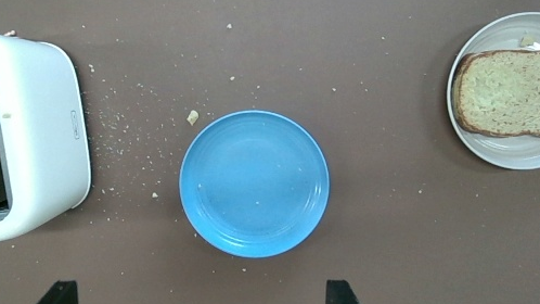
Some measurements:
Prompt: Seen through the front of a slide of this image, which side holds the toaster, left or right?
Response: left

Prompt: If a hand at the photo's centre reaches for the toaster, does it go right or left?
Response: left

